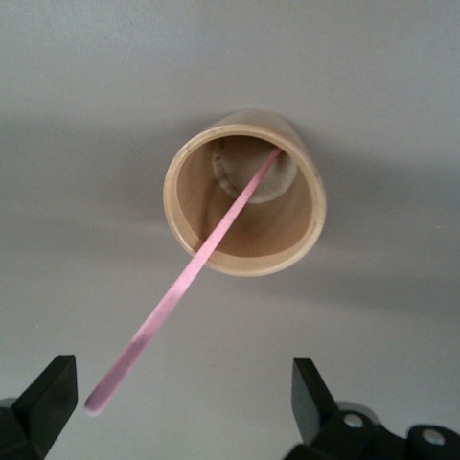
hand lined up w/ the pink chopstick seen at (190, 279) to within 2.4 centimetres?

No

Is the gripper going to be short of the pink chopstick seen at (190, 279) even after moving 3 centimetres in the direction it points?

No

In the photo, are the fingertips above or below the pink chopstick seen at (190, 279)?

Below

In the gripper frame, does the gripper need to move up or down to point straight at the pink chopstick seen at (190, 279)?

Up

